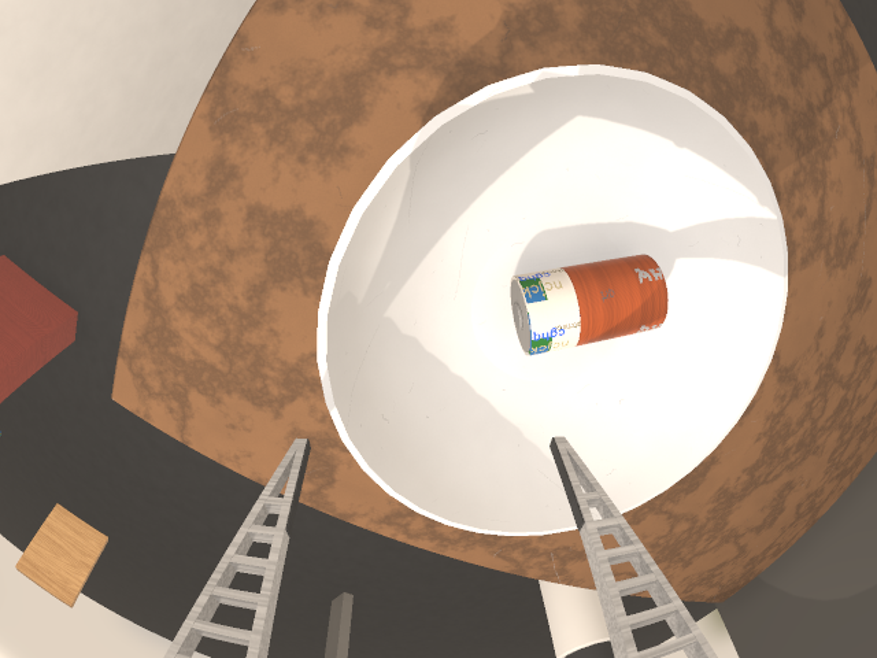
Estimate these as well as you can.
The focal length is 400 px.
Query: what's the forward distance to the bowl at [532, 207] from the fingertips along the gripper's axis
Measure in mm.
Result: Looks like 65 millimetres.
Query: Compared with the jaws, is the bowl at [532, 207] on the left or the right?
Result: For the bowl at [532, 207], it's right.
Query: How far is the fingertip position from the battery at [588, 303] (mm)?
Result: 77 millimetres away.
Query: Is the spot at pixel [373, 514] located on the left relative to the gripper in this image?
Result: Yep
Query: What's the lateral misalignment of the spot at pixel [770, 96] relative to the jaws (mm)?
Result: 186 millimetres to the right, approximately.
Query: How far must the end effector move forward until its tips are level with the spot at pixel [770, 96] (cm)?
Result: Still 7.6 centimetres.
